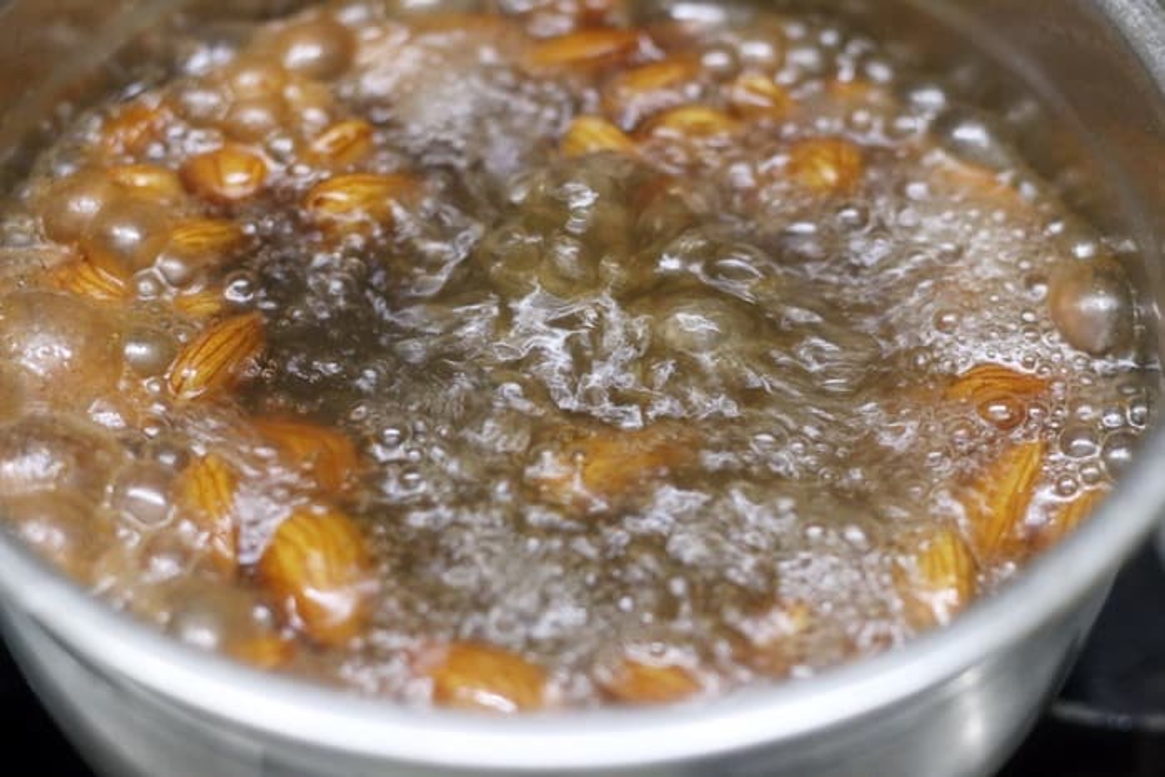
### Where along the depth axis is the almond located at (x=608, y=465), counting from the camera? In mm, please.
339mm.

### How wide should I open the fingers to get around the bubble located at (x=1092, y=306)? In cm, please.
1.3cm.

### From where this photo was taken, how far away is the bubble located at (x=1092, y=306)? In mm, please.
366mm.

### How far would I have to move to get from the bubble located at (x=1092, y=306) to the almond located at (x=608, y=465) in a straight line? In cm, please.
8.6cm.

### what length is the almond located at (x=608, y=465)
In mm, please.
24mm.

